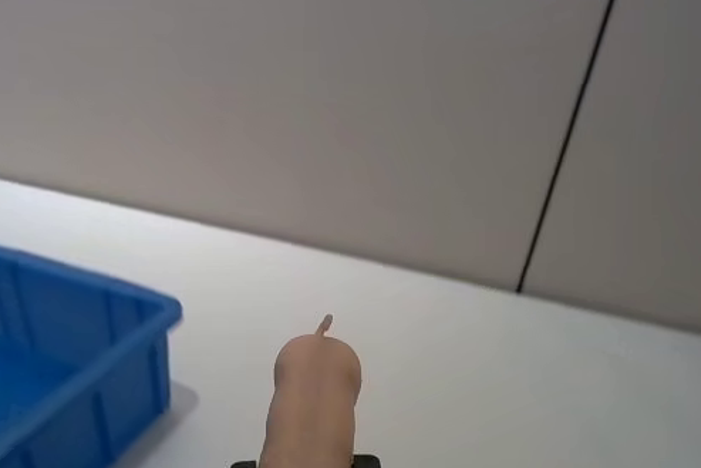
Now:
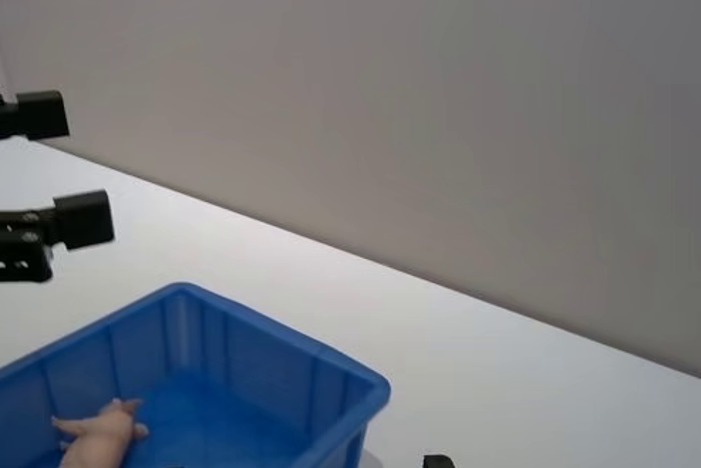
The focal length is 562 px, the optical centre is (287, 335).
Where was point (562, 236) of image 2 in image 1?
[355, 173]
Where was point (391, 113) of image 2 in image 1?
[183, 71]
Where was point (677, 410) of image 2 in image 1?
[469, 313]
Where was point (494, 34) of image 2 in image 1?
out of view
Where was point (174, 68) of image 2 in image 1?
out of view
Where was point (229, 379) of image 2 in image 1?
[32, 337]
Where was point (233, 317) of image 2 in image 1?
[21, 267]
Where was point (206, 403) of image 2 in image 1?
[9, 365]
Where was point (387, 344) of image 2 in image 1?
[204, 293]
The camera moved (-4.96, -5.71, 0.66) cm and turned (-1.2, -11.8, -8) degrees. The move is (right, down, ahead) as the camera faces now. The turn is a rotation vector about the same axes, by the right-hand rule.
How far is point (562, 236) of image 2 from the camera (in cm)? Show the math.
Same point in image 1: (355, 173)
Lens distortion: small
With the camera's turn undone = (355, 173) rotated by (1.2, 11.8, 8) degrees = (502, 171)
Shift in y = 171 - 236 = -65 px
Pixels from centre = 171 - 335 = -164 px
Depth = (focal length * move down - pixels from centre * move ahead) / shift = (562 * (-5.71) - (-164) * 0.66) / (-65) = (-3209.02 - (-108.24)) / (-65) = -3100.78 / (-65) = 47.7 cm
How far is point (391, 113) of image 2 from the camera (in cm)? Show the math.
Same point in image 1: (183, 71)
Lens distortion: small
With the camera's turn undone = (183, 71) rotated by (1.2, 11.8, 8) degrees = (337, 55)
Shift in y = 55 - 113 = -58 px
Pixels from centre = 55 - 335 = -280 px
Depth = (focal length * move down - pixels from centre * move ahead) / shift = (562 * (-5.71) - (-280) * 0.66) / (-58) = (-3209.02 - (-184.8)) / (-58) = -3024.22 / (-58) = 52.1 cm
